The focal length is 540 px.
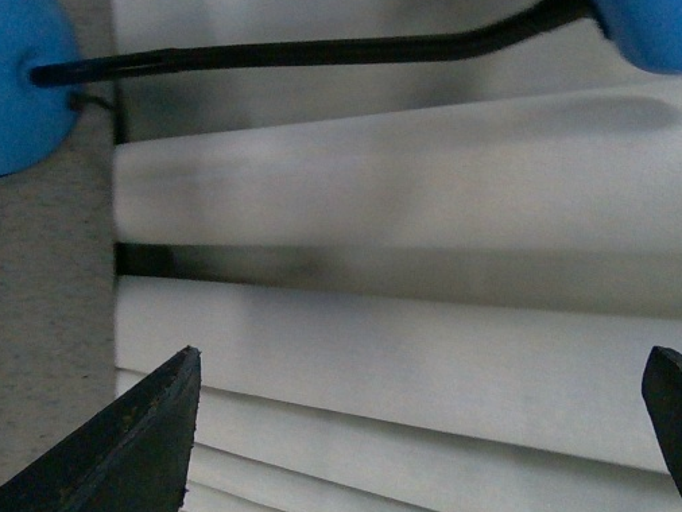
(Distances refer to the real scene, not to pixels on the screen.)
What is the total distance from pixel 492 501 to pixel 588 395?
2.56 inches

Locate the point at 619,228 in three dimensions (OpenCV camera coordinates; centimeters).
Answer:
(11.3, -1.1, 21.2)

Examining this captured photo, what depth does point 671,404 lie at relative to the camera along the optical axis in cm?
9.1

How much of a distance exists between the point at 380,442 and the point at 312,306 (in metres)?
0.084

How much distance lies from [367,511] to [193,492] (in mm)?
139

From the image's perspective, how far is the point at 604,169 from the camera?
0.669 ft

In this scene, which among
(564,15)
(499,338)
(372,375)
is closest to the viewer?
(564,15)

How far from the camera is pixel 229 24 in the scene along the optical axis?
0.333 meters

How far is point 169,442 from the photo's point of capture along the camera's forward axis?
8.7 cm

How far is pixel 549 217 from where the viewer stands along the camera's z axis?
0.224 m

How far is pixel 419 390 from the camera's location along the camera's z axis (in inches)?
9.80

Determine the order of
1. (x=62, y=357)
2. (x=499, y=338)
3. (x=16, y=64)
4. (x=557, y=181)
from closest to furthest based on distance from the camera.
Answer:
(x=557, y=181)
(x=499, y=338)
(x=16, y=64)
(x=62, y=357)

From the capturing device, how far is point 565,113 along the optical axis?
213 millimetres

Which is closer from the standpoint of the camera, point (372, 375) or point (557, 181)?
point (557, 181)

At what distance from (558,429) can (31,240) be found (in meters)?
0.317

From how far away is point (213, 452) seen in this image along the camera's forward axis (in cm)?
34.0

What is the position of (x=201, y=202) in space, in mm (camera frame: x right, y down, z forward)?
(-87, -34, 343)

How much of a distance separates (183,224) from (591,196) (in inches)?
9.99

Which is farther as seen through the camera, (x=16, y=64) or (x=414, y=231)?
(x=16, y=64)

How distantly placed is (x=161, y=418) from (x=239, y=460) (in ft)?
0.869

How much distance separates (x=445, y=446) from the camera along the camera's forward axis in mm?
249

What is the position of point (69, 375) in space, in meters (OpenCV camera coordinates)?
(-0.179, 0.079, 0.364)
